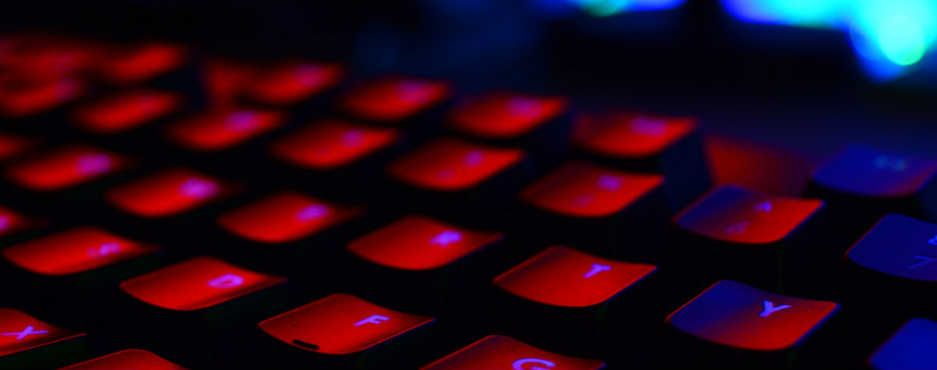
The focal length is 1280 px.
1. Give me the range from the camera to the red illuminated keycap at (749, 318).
12.2cm
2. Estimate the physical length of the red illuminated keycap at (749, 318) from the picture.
1.6cm
